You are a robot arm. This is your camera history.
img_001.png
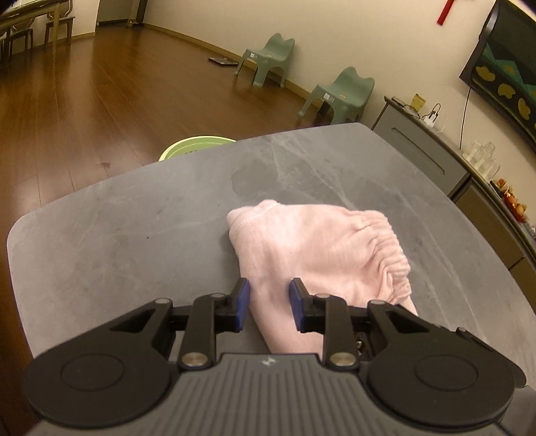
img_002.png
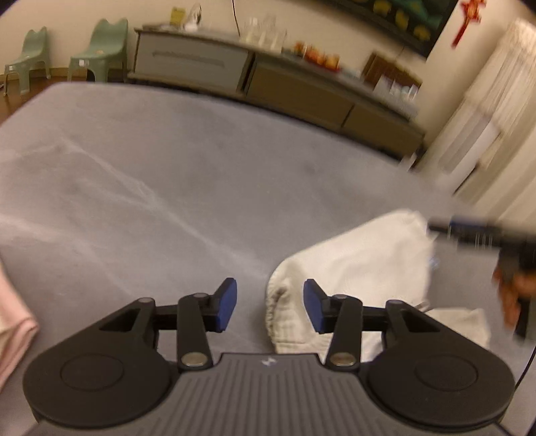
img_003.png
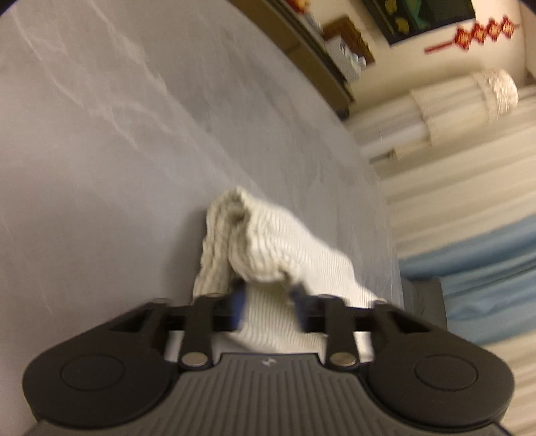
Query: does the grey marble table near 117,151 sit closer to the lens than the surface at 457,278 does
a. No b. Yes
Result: b
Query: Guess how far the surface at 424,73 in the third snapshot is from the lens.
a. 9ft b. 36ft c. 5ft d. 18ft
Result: c
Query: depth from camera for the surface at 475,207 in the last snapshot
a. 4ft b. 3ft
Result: a
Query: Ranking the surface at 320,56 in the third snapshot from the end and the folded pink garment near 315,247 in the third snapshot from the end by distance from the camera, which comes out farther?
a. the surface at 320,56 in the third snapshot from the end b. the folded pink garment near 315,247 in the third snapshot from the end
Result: a
